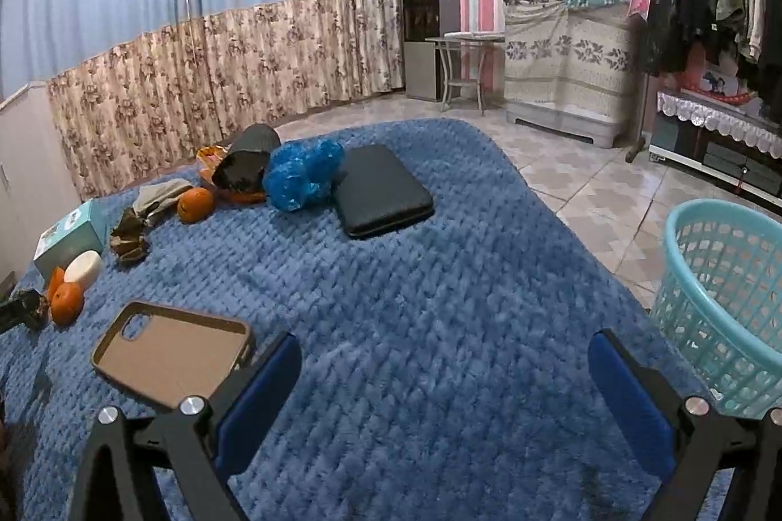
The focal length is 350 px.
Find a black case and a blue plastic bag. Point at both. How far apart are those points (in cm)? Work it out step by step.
Black case: at (377, 194), depth ≈ 31.3 cm
Blue plastic bag: at (298, 174), depth ≈ 29.1 cm
Offset across the image ≈ 7.1 cm
Depth offset = 31.3 − 29.1 = 2.2 cm
Total distance = √(offset across the image² + depth offset²) = √(7.1² + 2.2²) = 7.4 cm
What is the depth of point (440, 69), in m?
2.588
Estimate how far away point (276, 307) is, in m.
0.217
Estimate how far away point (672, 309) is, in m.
0.244
